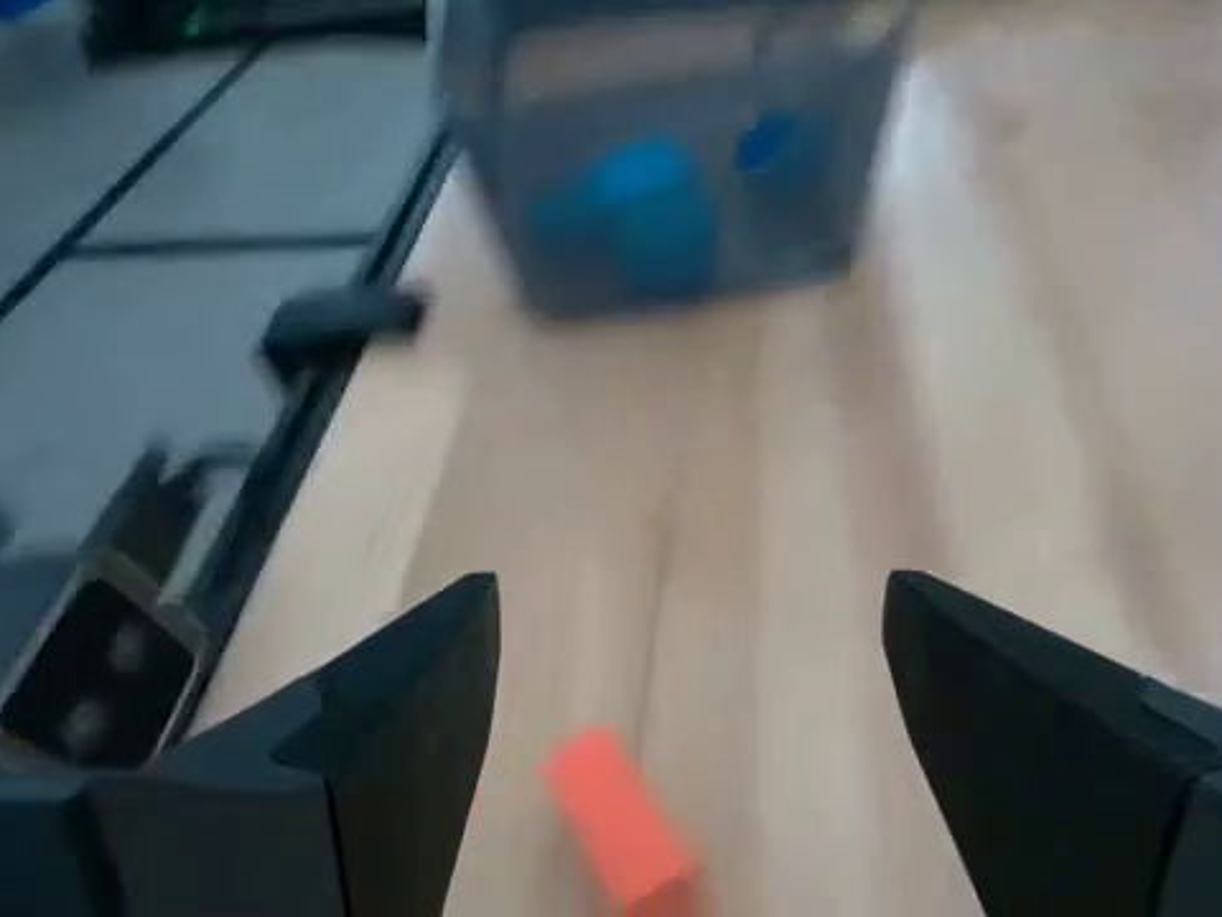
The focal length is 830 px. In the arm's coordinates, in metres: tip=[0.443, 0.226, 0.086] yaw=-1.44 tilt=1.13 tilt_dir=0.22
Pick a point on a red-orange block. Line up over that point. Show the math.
Red-orange block: pixel (642, 862)
Where the gripper would land: (740, 830)
Offset right in the picture ≈ -0.017 m
Offset up in the picture ≈ -0.014 m
Picture right, in the arm's axes = (cos(yaw), sin(yaw)) = (cos(-1.44), sin(-1.44)) = (0.130, -0.991)
Picture up, in the arm's axes = (-sin(yaw), cos(yaw)) = (0.991, 0.130)
Move = offset right * picture right + offset up * picture up = -0.017 * (0.130, -0.991) + (-0.014) * (0.991, 0.130) = (-0.016, 0.015) m
New position = tip + move = (0.443, 0.226) + (-0.016, 0.015) = (0.427, 0.241) m
Length of the move = sqrt((-0.016)^2 + 0.015^2) = 0.022 m
Lined up already (within 0.02 m)? 0.022 >= 0.02, so no
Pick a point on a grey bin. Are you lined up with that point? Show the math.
Grey bin: pixel (665, 123)
Where the gripper would land: (740, 830)
Offset right in the picture ≈ 0.003 m
Offset up in the picture ≈ 0.161 m
Picture right, in the arm's axes = (cos(yaw), sin(yaw)) = (cos(-1.44), sin(-1.44)) = (0.130, -0.991)
Picture up, in the arm's axes = (-sin(yaw), cos(yaw)) = (0.991, 0.130)
Move = offset right * picture right + offset up * picture up = 0.003 * (0.130, -0.991) + 0.161 * (0.991, 0.130) = (0.160, 0.018) m
New position = tip + move = (0.443, 0.226) + (0.160, 0.018) = (0.603, 0.244) m
Length of the move = sqrt(0.160^2 + 0.018^2) = 0.161 m
Lined up (within 0.02 m)? 0.161 >= 0.02, so no
